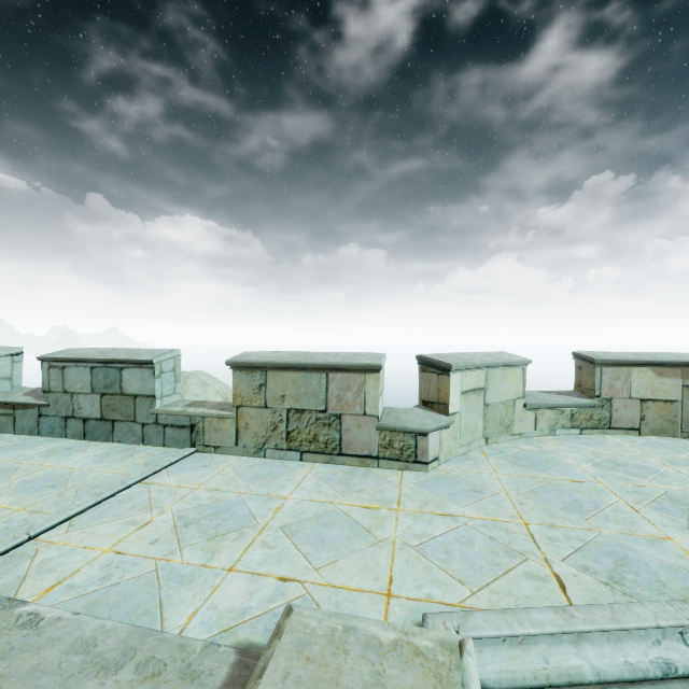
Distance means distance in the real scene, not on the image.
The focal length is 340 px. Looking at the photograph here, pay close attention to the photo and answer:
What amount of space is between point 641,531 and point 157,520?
4.66 metres

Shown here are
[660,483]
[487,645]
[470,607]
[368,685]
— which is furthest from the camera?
[660,483]

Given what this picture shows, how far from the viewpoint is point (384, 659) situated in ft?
5.06

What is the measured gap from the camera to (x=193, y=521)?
3393 millimetres

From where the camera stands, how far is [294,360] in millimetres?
5008

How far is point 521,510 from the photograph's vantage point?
3.64 meters

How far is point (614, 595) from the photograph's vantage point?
2.45m

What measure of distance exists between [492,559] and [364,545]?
3.49ft

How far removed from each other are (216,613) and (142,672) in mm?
604

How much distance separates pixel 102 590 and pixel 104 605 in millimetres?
176

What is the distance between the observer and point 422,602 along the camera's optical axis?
7.81ft

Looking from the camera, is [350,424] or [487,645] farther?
[350,424]

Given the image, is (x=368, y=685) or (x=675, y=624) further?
(x=675, y=624)

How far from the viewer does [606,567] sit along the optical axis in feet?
9.01

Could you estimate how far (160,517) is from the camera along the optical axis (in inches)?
137

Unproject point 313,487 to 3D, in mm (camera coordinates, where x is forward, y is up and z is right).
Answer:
(4176, -1729, -372)

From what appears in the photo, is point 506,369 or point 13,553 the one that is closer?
point 13,553

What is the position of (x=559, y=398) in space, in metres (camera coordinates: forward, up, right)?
(6.54, -1.03, 4.08)

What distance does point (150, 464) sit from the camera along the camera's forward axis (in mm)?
4750

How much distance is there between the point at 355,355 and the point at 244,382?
5.63ft

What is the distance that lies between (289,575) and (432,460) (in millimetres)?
2661

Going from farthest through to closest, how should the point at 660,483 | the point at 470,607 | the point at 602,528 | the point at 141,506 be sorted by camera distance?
the point at 660,483, the point at 141,506, the point at 602,528, the point at 470,607

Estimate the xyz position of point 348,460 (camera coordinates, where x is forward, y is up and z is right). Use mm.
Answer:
(4867, -1635, 53)
